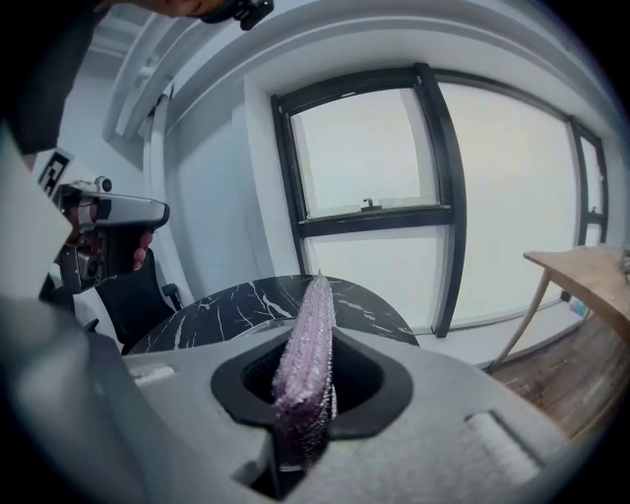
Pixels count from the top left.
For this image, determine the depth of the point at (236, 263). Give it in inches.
30.1 inches.
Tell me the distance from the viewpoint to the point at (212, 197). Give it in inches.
27.5 inches.
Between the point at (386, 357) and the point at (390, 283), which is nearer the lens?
The point at (386, 357).
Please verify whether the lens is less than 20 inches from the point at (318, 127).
No.
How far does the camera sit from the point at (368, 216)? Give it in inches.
30.1 inches.
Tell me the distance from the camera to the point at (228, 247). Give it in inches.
29.7 inches.
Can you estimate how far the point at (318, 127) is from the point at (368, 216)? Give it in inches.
24.6 inches.
